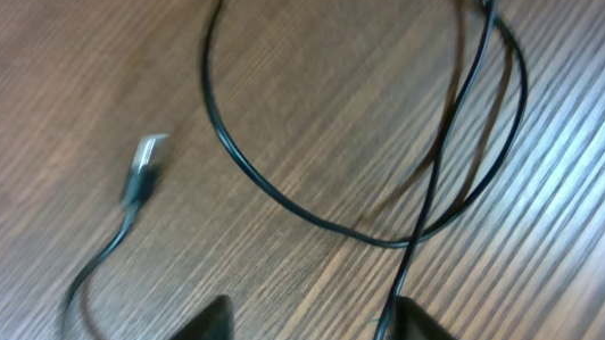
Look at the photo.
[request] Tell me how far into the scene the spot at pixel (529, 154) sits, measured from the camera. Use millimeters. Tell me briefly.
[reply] Roughly 174 millimeters.
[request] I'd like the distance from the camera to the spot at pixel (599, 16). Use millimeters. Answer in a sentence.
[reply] I'd estimate 180 millimeters.
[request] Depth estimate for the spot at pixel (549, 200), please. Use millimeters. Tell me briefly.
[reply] Looks like 174 millimeters.
